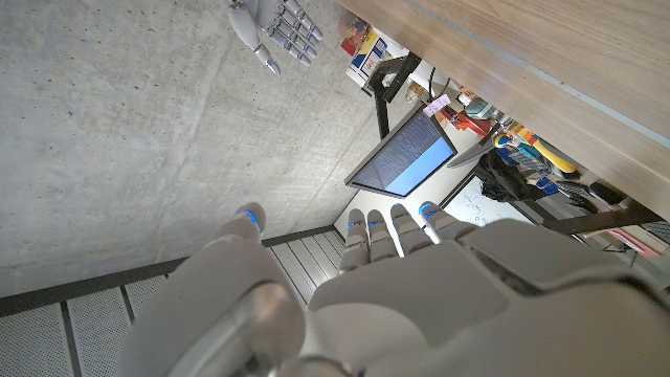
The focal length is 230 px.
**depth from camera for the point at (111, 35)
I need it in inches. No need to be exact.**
26 inches

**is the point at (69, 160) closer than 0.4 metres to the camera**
No

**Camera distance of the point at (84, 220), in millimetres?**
933 millimetres

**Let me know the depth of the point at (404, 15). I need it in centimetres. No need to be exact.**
50 centimetres

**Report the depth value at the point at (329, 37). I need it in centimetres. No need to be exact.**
113 centimetres

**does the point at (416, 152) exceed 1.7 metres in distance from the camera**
No

